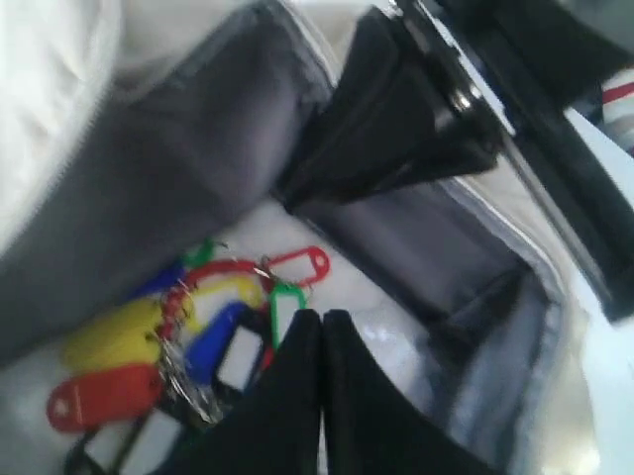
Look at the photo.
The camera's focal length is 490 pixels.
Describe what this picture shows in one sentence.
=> Black gripper parts hang over a pale fabric container with dark grey inner sides, which holds a pile of small colourful tag-like items.
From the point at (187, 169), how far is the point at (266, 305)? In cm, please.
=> 9.5 centimetres
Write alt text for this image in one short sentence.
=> A black gripper above colourful tags in a fabric container.
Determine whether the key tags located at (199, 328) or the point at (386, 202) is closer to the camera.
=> the key tags located at (199, 328)
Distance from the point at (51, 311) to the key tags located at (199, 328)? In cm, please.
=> 7.5 centimetres
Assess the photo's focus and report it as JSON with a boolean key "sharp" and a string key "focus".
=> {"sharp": false, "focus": "soft and blurry"}
